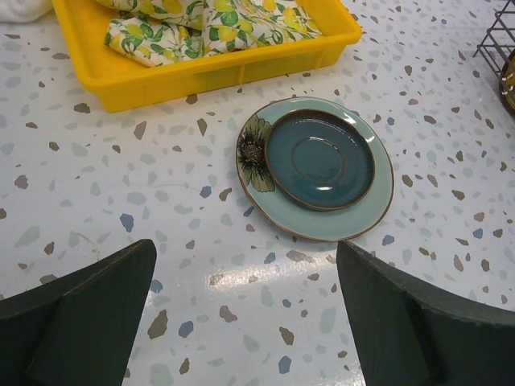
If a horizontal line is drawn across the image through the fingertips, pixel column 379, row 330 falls below it.
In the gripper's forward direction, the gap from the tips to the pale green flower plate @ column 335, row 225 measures 5.0 inches.
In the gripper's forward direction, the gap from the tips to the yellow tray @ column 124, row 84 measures 9.0 inches.
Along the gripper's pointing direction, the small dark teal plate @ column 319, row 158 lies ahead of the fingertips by 8.4 inches.
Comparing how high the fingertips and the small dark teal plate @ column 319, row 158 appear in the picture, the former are lower.
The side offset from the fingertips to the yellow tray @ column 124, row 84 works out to 5.4 inches to the left.
